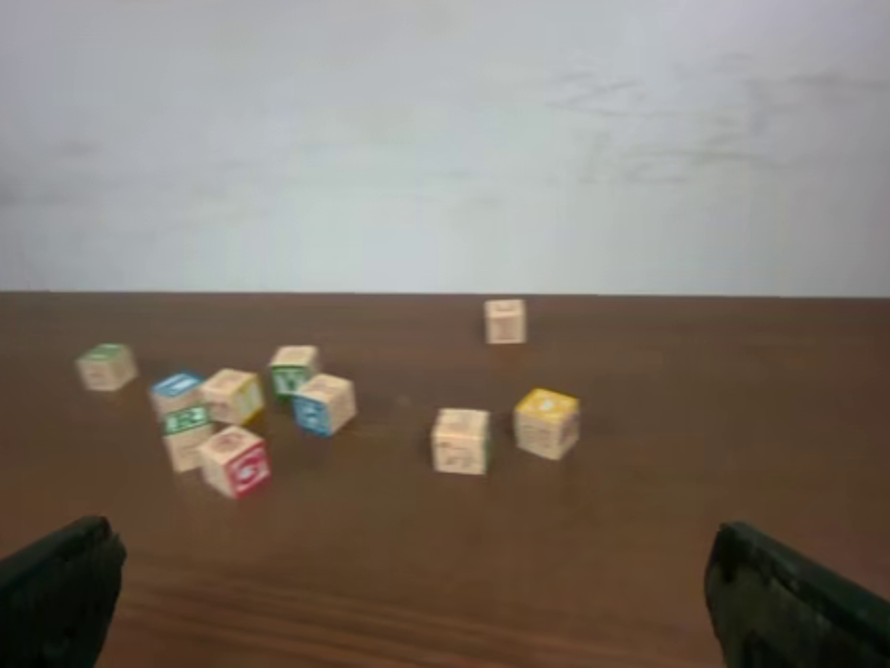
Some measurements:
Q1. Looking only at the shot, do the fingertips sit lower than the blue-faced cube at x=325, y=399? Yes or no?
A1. Yes.

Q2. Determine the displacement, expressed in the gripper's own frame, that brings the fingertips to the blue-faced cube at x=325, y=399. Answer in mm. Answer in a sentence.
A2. Using the gripper's own axes, the move from the fingertips to the blue-faced cube at x=325, y=399 is 61 millimetres to the left, 156 millimetres down and 299 millimetres forward.

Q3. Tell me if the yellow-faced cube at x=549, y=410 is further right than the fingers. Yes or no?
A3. yes

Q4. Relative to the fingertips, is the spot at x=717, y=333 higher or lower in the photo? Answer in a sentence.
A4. In the photo, the spot at x=717, y=333 appears higher than the fingertips.

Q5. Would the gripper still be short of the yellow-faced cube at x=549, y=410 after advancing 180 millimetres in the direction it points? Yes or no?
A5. yes

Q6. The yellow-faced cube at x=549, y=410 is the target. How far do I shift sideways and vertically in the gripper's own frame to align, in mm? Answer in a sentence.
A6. Move 87 millimetres to the right and 143 millimetres down.

